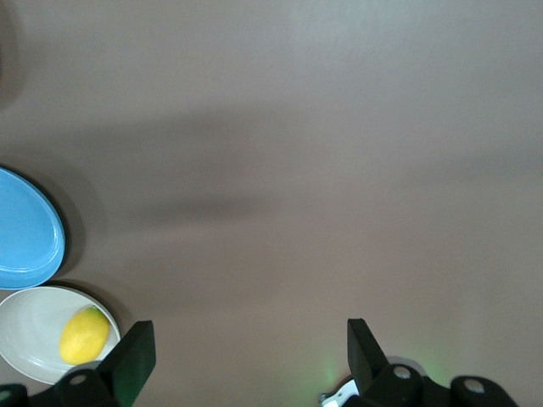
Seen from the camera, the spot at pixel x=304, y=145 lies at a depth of 41.4 cm.
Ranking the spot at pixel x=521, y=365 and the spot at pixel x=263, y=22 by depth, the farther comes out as the spot at pixel x=521, y=365.
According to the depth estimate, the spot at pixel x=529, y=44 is 36.3 cm from the camera.
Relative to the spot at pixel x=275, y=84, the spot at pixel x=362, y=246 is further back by 9.4 cm.
